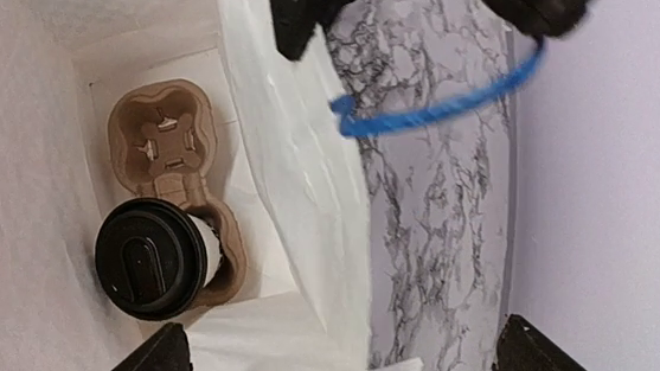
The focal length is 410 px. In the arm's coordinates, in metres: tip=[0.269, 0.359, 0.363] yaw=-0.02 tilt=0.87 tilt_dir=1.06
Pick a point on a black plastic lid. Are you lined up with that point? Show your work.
Black plastic lid: pixel (152, 256)
Going straight down, the gripper lands at: (180, 276)
Gap right in the image: about -0.037 m
Gap up in the image: about 0.020 m
Image right, in the arm's axes = (cos(yaw), sin(yaw)) = (cos(-0.02), sin(-0.02)) = (1.000, -0.020)
Image up, in the arm's axes = (-sin(yaw), cos(yaw)) = (0.020, 1.000)
Move = gap right * image right + gap up * image up = -0.037 * (1.000, -0.020) + 0.020 * (0.020, 1.000) = (-0.037, 0.021) m
New position = tip + move = (0.269, 0.359) + (-0.037, 0.021) = (0.232, 0.380) m
Distance to move = sqrt((-0.037)^2 + 0.021^2) = 0.043 m
Lined up (within 0.02 m)? 0.043 >= 0.02, so no
